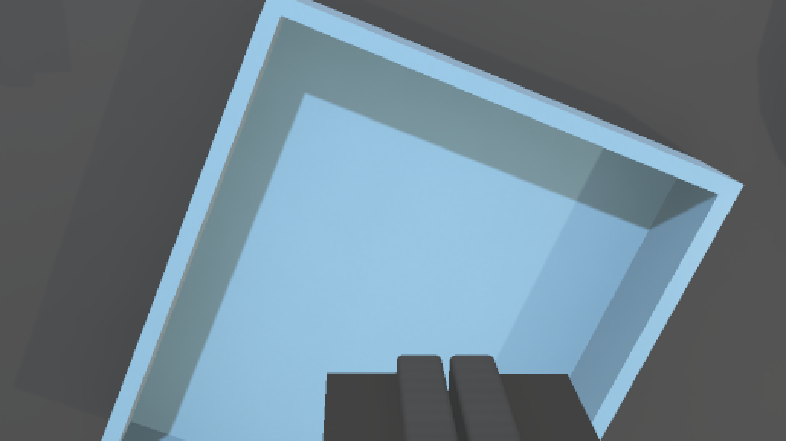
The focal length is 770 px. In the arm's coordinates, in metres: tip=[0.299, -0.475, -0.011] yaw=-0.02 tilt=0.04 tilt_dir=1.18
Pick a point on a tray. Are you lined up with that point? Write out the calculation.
Tray: at (405, 237)
Spot straight below the gripper: (400, 237)
Offset right in the picture ~ 0.001 m
Offset up in the picture ~ 0.000 m
Picture right, in the arm's axes = (cos(yaw), sin(yaw)) = (cos(-0.02), sin(-0.02)) = (1.000, -0.020)
Picture up, in the arm's axes = (-sin(yaw), cos(yaw)) = (0.020, 1.000)
Move = offset right * picture right + offset up * picture up = 0.001 * (1.000, -0.020) + 0.000 * (0.020, 1.000) = (0.001, 0.000) m
New position = tip + move = (0.299, -0.475) + (0.001, 0.000) = (0.300, -0.475) m
Distance to move = sqrt(0.001**2 + 0.000**2) = 0.001 m
Lined up (within 0.02 m)? 0.001 < 0.02, so yes
